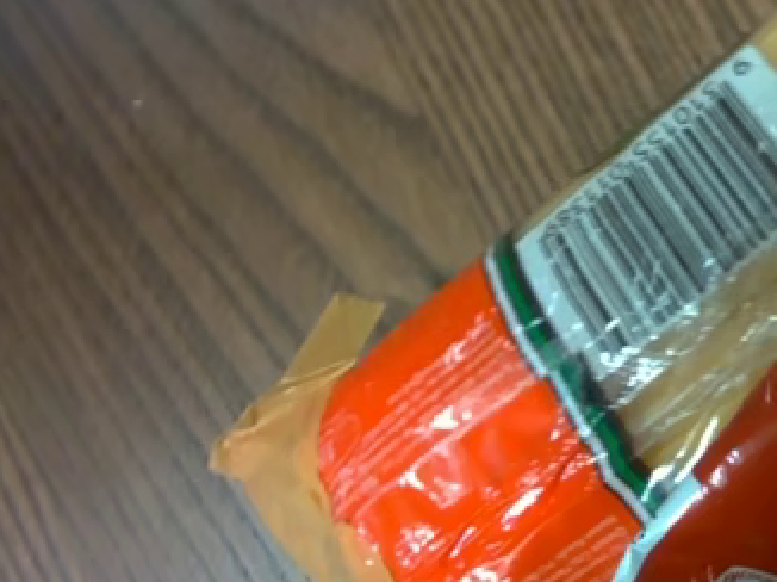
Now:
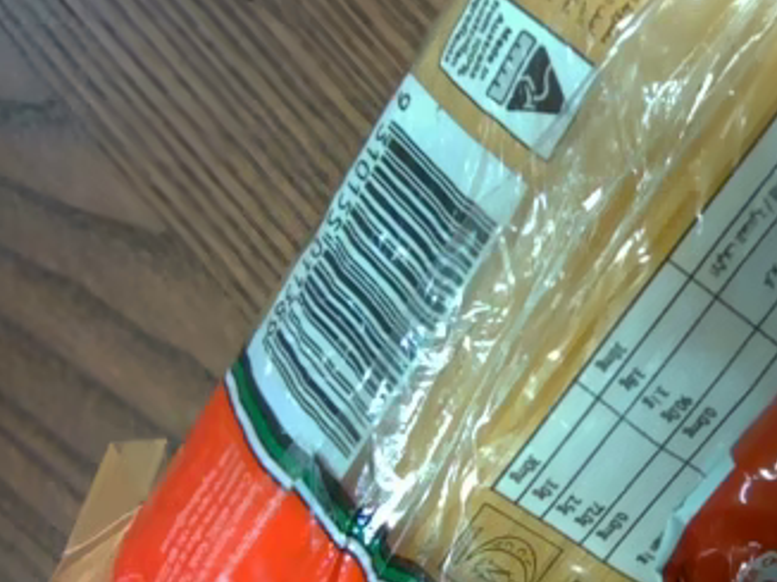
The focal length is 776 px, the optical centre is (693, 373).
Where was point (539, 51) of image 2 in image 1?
out of view
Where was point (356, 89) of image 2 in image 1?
[642, 39]
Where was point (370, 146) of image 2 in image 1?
[694, 97]
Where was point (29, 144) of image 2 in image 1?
[309, 3]
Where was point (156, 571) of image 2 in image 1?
[378, 418]
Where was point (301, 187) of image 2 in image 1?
[562, 111]
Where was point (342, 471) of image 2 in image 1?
[601, 375]
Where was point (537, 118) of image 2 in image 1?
out of view
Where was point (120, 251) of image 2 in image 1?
[367, 122]
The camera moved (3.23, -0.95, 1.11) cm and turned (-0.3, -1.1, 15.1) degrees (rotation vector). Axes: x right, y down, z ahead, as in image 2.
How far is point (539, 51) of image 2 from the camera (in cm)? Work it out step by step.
In image 1: out of view, so can't triangulate
Estimated depth ≈ 8.2 cm
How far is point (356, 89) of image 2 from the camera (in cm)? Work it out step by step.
In image 1: (642, 39)
Lens distortion: small
Without the rotation = (642, 39) rotated by (0.3, 1.1, -15.1) degrees = (571, 58)
Disparity in x = 571 − 356 = 215 px
Pixels from centre = 571 − 693 = -122 px
Depth = (focal length × move right − pixels from centre × move ahead) / disparity = (776 × 3.23 − (-122) × 1.11) / 215 = (2506.48 − (-135.42)) / 215 = 2641.9 / 215 = 12.3 cm
